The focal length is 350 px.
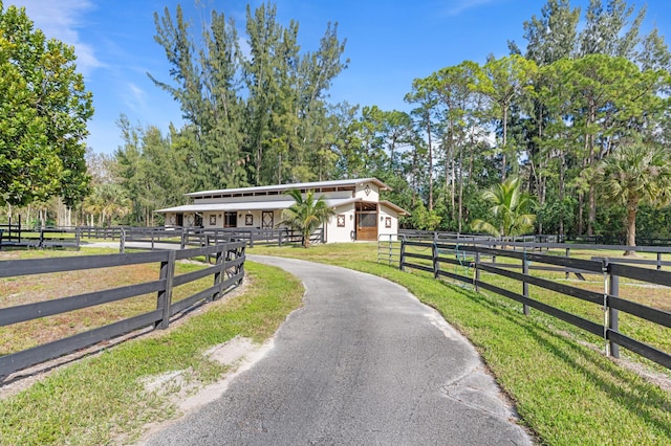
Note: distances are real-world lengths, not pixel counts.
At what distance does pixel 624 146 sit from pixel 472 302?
21.2 meters

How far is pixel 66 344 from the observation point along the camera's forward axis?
3.61 meters

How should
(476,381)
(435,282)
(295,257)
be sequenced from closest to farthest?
(476,381)
(435,282)
(295,257)

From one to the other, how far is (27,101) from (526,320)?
77.3 feet

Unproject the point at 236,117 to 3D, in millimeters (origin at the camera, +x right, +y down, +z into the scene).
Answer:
(-12989, -13813, 46312)

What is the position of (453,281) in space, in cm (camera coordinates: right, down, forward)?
(357, 176, 1068)

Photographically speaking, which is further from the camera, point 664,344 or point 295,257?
point 295,257

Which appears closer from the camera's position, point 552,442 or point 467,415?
point 552,442

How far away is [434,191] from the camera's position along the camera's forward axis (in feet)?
144

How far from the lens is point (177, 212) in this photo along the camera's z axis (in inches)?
1436

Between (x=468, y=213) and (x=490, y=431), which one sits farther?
(x=468, y=213)

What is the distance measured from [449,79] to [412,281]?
31961 mm

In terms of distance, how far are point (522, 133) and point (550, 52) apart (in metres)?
9.12

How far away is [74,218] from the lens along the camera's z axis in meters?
62.0

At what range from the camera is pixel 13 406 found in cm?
282

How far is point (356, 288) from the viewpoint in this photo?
9.14m

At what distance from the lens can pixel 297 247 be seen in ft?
75.5

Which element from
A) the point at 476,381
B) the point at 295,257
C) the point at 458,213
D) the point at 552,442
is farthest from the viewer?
the point at 458,213

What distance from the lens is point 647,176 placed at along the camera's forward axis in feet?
64.7

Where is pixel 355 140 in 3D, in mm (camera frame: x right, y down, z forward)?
(2729, -10986, 47156)

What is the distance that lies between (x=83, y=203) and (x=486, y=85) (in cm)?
5220

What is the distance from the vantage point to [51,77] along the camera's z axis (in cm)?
1998

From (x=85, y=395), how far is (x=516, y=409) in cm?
374
